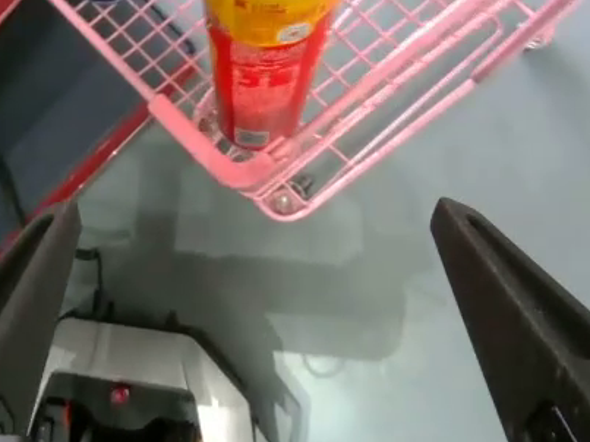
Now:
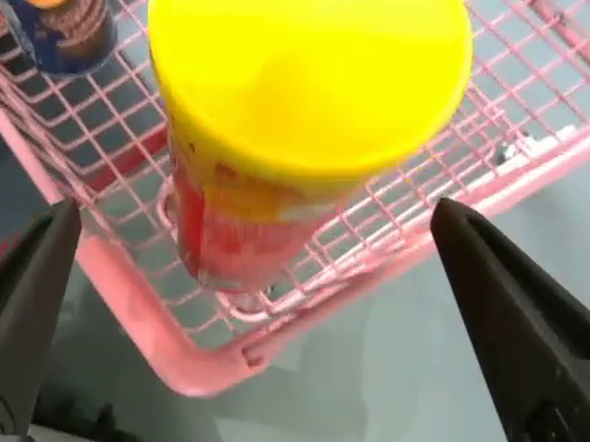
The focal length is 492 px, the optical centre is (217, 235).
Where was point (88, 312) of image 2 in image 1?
[144, 233]
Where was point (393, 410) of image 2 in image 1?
[428, 289]
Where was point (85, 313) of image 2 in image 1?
[142, 235]
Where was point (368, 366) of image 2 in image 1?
[402, 253]
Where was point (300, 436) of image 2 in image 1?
[345, 321]
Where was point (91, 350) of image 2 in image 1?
[151, 267]
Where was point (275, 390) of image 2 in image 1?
[319, 283]
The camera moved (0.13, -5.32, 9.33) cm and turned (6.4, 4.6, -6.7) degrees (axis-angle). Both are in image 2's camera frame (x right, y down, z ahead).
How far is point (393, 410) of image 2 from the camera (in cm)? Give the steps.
Match in image 1: (428, 289)
Lens distortion: small
With the camera's turn undone = (428, 289) rotated by (-6.4, -4.6, 6.7) degrees = (376, 365)
Parallax in y = 365 - 410 = -45 px
Pixels from centre = 365 - 235 = 130 px
Depth = (focal length × move down - pixels from centre × move ahead) / parallax = (492 × (-5.32) - 130 × 9.33) / (-45) = (-2617.44 - 1212.9) / (-45) = -3830.34 / (-45) = 85.1 cm
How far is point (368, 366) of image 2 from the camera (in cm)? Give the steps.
Match in image 1: (402, 253)
Lens distortion: small
With the camera's turn undone = (402, 253) rotated by (-6.4, -4.6, 6.7) degrees = (354, 326)
Parallax in y = 326 - 366 = -40 px
Pixels from centre = 326 - 235 = 91 px
Depth = (focal length × move down - pixels from centre × move ahead) / parallax = (492 × (-5.32) - 91 × 9.33) / (-40) = (-2617.44 - 849.03) / (-40) = -3466.47 / (-40) = 86.7 cm
